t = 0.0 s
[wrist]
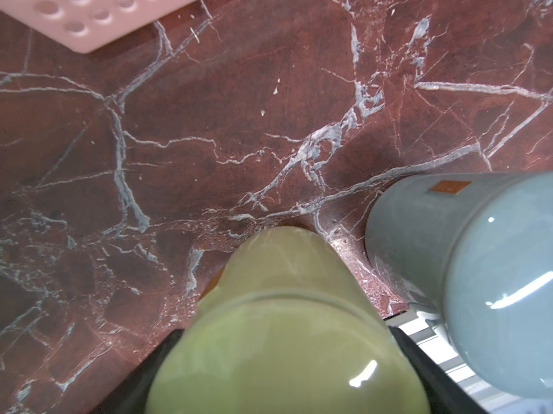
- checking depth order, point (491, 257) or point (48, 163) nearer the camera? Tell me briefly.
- Should be point (491, 257).
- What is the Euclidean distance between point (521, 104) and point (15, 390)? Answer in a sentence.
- They're about 0.410 m apart.
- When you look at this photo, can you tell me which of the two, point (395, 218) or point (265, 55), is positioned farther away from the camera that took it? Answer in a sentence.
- Point (265, 55) is deeper.
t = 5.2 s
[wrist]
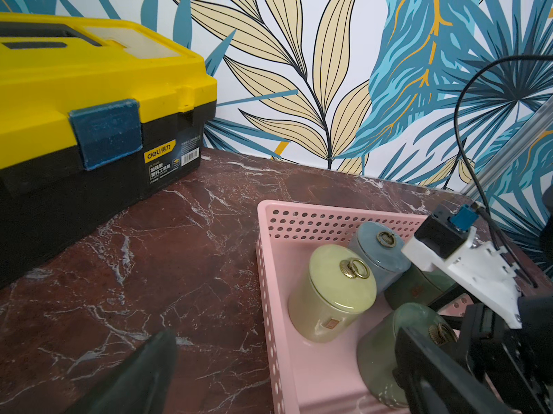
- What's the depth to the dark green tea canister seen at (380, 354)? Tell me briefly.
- Looks like 0.249 m.
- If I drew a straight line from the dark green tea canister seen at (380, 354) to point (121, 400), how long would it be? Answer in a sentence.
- It comes to 0.260 m.
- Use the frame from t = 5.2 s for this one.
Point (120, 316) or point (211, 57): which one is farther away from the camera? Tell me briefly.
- Farther: point (211, 57)
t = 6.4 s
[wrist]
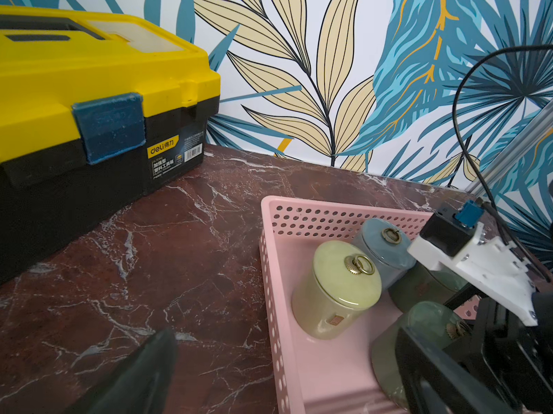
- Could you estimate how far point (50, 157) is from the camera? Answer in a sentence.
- Its depth is about 0.205 m.
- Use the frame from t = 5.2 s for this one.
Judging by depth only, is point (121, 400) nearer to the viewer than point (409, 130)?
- yep
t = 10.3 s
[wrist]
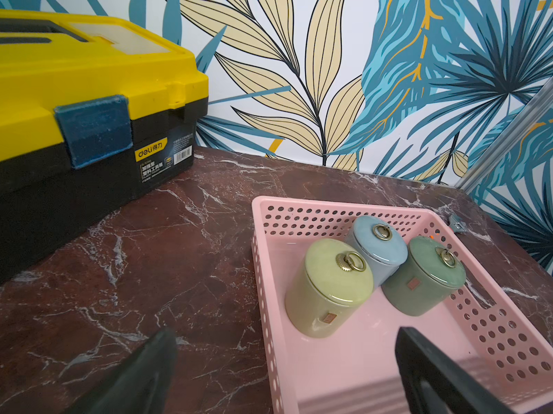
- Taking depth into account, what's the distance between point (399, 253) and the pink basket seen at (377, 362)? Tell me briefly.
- Estimated: 0.130 m.
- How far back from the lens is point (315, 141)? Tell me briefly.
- Close to 0.581 m.
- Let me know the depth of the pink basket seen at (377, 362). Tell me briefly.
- Approximately 0.284 m.
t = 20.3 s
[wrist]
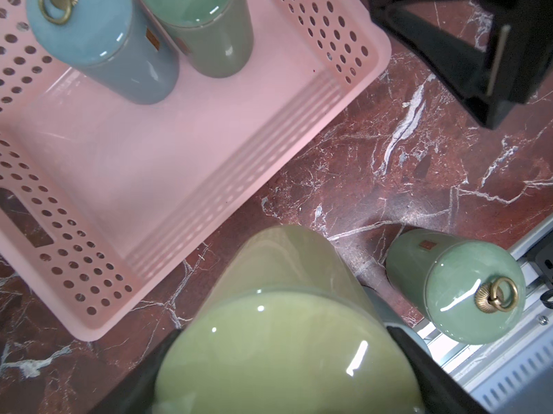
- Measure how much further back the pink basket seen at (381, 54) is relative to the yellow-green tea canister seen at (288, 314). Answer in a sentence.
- The pink basket seen at (381, 54) is 0.115 m farther back.
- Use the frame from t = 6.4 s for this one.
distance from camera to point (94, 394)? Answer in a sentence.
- Its depth is about 0.064 m.
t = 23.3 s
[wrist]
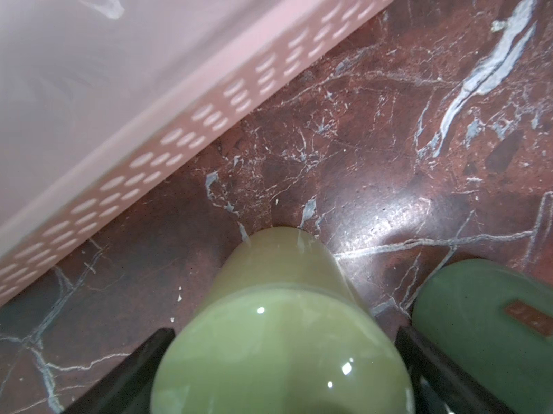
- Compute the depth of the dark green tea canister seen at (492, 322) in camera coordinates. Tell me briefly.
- Looks like 0.106 m.
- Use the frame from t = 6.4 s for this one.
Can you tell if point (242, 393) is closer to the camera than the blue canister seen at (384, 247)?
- yep
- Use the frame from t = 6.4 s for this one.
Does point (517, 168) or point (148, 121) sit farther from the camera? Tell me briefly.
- Point (517, 168), I'd say.
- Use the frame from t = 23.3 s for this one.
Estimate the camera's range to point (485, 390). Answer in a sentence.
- I'd say 0.060 m.
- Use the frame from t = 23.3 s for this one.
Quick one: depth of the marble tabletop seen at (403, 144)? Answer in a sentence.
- I'd estimate 0.142 m.
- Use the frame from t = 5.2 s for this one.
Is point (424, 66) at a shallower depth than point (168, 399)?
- nope
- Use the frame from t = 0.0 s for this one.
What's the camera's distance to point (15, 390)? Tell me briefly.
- 0.179 m or so.
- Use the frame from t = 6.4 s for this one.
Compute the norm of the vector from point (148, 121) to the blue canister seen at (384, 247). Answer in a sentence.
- That's roughly 0.320 m.
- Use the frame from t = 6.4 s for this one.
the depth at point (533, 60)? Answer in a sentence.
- The depth is 0.521 m.
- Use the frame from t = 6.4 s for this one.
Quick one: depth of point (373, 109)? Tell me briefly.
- Depth: 0.544 m.
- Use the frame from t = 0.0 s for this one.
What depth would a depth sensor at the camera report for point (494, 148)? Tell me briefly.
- Maybe 0.156 m.
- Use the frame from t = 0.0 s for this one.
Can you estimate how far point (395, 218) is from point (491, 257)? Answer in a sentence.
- I'd say 0.052 m.
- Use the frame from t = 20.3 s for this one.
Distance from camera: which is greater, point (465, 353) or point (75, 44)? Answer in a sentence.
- Point (465, 353) is deeper.
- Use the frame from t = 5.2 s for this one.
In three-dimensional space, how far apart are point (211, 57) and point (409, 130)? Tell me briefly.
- approx 0.502 m
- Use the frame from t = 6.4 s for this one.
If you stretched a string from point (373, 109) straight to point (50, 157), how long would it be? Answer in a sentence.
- I'd say 0.570 m.
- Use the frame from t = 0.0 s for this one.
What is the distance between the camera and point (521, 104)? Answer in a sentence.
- Point (521, 104) sits about 0.153 m away.
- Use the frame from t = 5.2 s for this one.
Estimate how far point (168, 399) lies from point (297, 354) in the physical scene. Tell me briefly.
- 0.135 m or so.
